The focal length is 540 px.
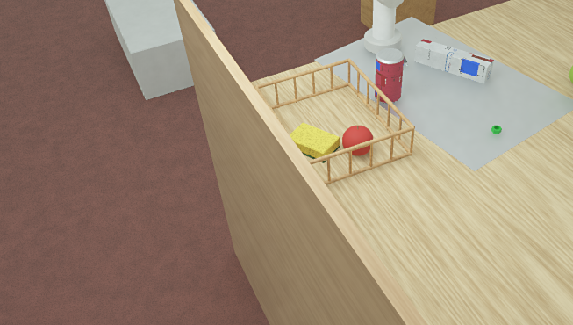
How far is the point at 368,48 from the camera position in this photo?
151.3 centimetres

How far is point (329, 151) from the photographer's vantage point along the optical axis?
1.194 m

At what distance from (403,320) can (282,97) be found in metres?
0.908

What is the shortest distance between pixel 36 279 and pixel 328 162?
1284mm

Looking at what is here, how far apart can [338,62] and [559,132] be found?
54.1 centimetres

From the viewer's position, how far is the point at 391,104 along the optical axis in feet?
3.929

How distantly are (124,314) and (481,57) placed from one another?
132.3cm

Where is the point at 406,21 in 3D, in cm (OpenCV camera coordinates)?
(36.5, -42.7, 162.7)

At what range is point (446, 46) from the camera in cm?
141.2

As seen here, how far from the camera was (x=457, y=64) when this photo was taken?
1.380m

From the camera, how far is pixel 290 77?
1313 millimetres

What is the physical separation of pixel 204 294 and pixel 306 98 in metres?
0.778

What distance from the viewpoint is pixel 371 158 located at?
3.751 feet

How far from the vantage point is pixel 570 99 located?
1.287 meters

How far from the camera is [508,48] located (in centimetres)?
147.4

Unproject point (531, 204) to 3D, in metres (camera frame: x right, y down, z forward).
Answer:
(0.490, 0.083, 1.055)

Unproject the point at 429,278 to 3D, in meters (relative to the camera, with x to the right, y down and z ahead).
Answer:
(0.257, 0.209, 0.948)

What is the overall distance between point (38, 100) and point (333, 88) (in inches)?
73.68
